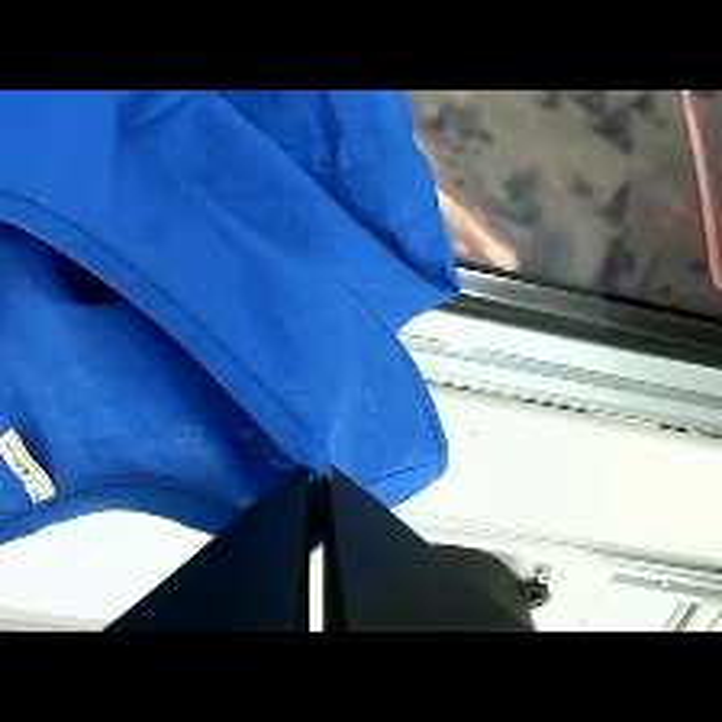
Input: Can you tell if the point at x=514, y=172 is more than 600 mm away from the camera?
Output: no
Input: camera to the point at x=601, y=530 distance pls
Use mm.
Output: 440 mm
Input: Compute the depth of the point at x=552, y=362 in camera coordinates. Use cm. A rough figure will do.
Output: 38 cm
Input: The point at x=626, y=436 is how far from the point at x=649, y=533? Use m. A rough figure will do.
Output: 0.07 m
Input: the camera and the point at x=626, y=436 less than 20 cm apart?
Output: no
